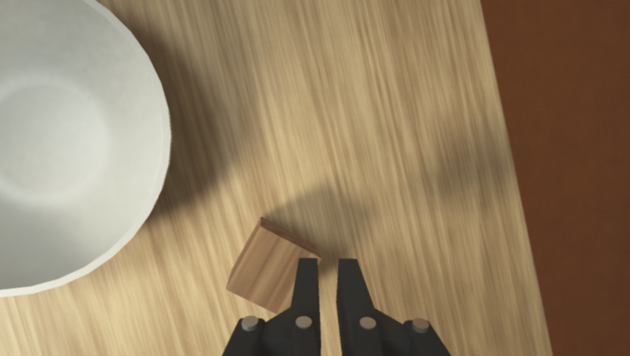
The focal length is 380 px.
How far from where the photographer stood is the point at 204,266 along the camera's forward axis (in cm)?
20.1

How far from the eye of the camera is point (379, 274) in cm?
21.4

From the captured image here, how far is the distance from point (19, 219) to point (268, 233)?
0.398 ft

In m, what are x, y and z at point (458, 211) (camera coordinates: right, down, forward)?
(0.083, 0.019, 0.219)

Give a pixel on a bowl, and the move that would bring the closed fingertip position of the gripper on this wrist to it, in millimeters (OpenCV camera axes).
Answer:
[73,141], offset (-124, -59, 39)

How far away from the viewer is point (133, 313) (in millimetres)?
197

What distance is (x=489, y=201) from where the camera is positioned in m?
0.221

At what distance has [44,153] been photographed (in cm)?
18.5

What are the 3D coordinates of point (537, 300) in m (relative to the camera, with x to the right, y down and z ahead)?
(0.134, 0.074, 0.228)

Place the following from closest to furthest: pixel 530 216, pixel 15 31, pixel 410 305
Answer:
1. pixel 15 31
2. pixel 410 305
3. pixel 530 216

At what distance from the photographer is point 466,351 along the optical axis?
22.3cm

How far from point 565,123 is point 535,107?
0.377 ft

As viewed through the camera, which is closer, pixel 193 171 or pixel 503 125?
pixel 193 171

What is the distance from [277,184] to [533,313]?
0.566 feet

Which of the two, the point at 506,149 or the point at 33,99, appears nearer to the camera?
the point at 33,99

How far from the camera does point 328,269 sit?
210mm

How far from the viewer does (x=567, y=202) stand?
1191 mm

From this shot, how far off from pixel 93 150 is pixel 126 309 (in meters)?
0.083

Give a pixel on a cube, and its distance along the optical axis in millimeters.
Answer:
(270, 266), 173 millimeters
